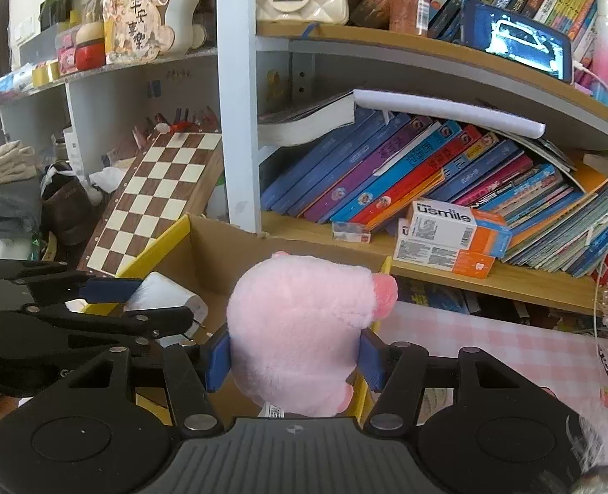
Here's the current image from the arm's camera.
farthest of the spot at (x=462, y=236) and the spot at (x=457, y=81) - the spot at (x=457, y=81)
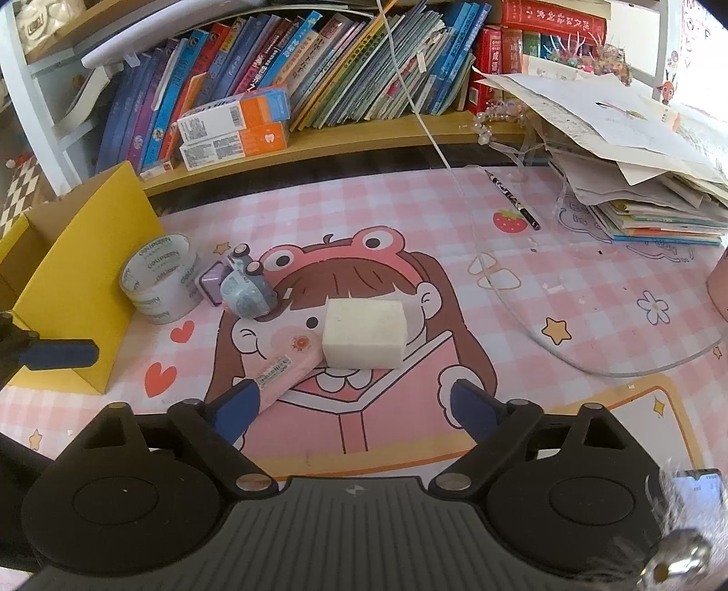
farthest of the spot at (x=283, y=17) and the spot at (x=336, y=315) - the spot at (x=283, y=17)
